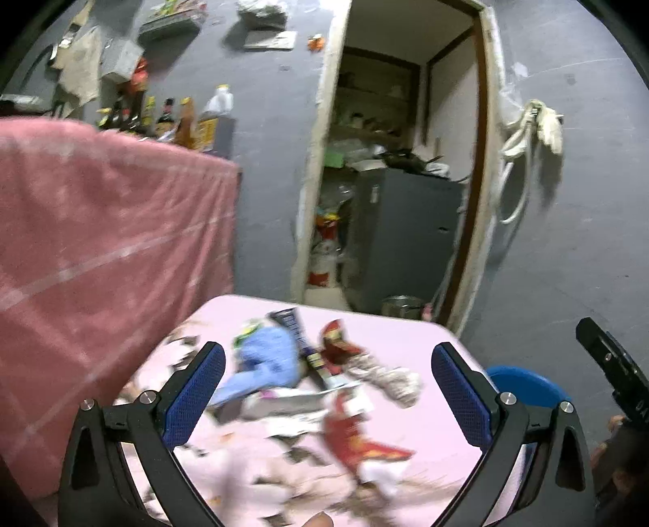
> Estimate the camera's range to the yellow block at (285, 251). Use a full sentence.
There isn't a yellow block in this view.
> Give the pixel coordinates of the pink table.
(422, 409)
